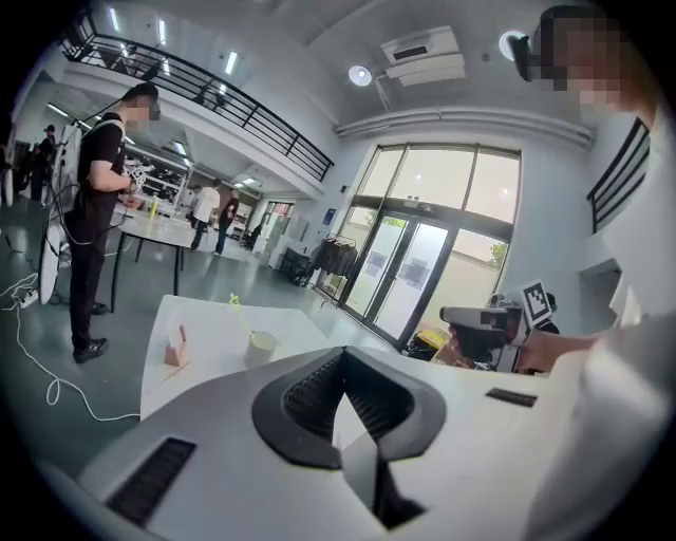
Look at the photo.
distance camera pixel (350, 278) 361.5 centimeters.
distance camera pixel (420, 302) 270.0 centimeters.
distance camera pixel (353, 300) 360.0 centimeters.
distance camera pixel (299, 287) 388.6 centimeters.
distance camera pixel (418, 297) 276.4 centimeters.
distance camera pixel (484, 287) 209.6 centimeters.
